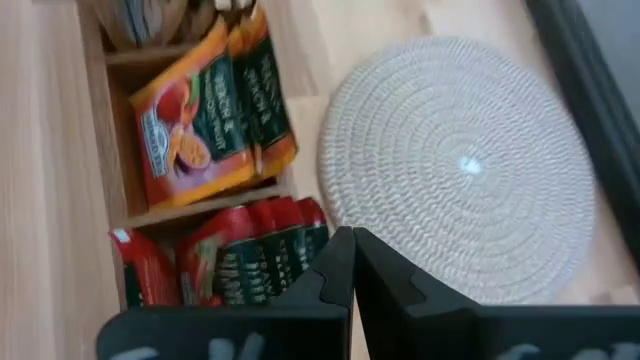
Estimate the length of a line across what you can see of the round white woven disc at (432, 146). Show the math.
Physical size: about 19.9 cm
Edge pixels: (336, 94), (592, 234)
Size in pixels = sqrt((592 - 336)^2 + (234 - 94)^2) = 292 px
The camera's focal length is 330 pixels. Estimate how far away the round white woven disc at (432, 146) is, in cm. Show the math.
Depth = focal length * physical size / size in pixels = 330 * 19.9 / 292 = 22.5 cm
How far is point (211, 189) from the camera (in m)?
0.14
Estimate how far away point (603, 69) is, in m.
0.24
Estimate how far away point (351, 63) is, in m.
0.23
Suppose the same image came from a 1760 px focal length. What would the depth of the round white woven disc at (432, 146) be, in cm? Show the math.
Depth = focal length * physical size / size in pixels = 1760 * 19.9 / 292 = 119.9 cm
